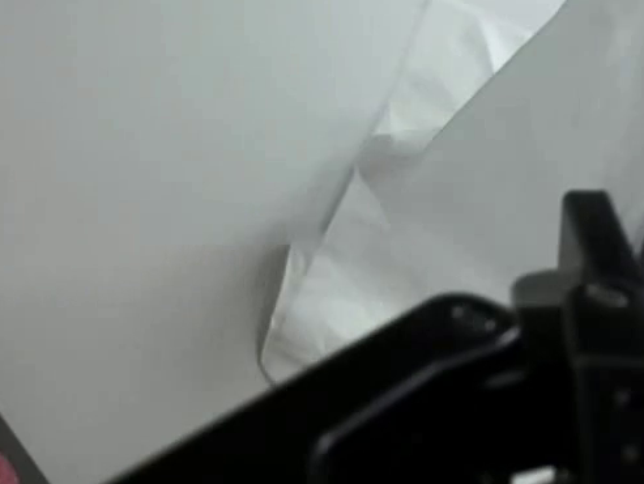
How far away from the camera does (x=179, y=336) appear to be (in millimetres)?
505

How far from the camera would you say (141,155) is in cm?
48.8

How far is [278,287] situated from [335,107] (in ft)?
0.318

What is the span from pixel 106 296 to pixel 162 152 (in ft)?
0.253

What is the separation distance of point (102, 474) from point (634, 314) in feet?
1.419

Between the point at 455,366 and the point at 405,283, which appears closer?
the point at 455,366

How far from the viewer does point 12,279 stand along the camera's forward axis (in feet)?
1.620

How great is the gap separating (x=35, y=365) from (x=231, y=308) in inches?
3.86

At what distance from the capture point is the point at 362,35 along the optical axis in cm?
48.6

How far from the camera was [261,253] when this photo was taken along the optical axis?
1.643 feet

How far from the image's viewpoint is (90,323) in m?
0.500

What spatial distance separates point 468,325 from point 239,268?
38.7 centimetres

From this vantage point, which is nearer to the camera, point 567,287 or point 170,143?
point 567,287

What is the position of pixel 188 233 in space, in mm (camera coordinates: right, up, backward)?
(-66, 5, -497)

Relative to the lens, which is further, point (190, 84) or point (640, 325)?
point (190, 84)

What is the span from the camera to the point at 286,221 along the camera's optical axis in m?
0.499

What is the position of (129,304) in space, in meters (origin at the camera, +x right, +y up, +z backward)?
(-0.095, -0.030, -0.500)

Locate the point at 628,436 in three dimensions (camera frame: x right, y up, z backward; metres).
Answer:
(0.030, -0.019, -0.092)

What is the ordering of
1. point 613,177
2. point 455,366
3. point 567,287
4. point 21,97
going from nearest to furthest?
1. point 455,366
2. point 567,287
3. point 613,177
4. point 21,97

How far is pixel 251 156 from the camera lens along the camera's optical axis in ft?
1.615

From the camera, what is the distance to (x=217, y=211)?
49.6cm

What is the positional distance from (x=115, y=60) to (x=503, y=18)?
7.79 inches

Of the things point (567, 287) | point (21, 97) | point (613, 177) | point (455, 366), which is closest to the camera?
point (455, 366)
